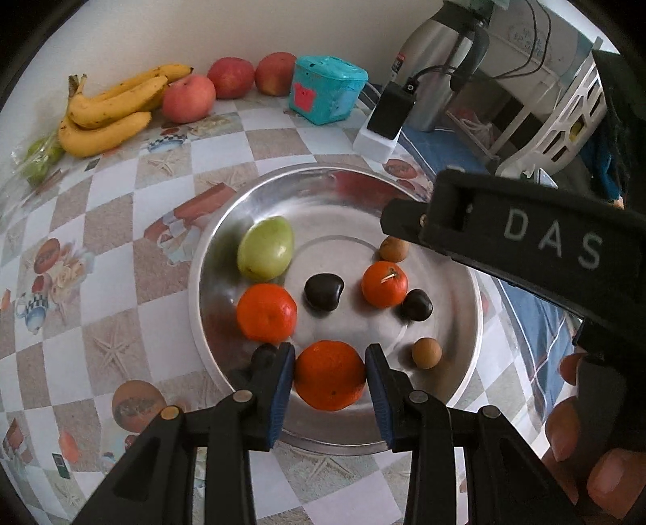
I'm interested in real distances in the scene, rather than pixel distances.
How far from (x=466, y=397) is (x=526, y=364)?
12.5 centimetres

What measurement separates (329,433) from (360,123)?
1.287ft

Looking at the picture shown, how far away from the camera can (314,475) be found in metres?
0.14

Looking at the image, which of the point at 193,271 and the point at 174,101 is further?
the point at 174,101

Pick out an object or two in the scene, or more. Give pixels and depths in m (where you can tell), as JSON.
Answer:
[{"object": "black adapter", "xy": [392, 109], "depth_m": 0.227}, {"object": "steel flask", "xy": [431, 47]}, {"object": "teal box", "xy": [327, 89], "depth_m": 0.237}, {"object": "steel plate", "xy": [202, 315], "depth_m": 0.140}, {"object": "green fruit", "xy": [267, 250], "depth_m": 0.166}]

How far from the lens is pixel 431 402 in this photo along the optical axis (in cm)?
6.9

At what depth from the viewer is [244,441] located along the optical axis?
0.194 feet

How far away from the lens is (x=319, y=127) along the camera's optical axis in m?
0.29

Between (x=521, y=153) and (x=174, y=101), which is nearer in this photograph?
(x=174, y=101)

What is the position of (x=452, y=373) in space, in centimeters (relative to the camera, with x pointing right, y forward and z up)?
(10.4, 17.8, -7.4)

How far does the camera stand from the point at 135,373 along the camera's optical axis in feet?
0.45

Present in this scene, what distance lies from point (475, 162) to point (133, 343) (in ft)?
1.90

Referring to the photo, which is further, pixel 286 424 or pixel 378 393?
pixel 286 424

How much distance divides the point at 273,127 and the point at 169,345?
27.4cm

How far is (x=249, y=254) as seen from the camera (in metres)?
0.16

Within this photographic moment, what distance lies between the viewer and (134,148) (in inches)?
8.09

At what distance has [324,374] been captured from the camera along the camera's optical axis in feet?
0.35

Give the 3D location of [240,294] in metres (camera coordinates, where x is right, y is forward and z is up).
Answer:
(-0.066, 0.179, -0.008)
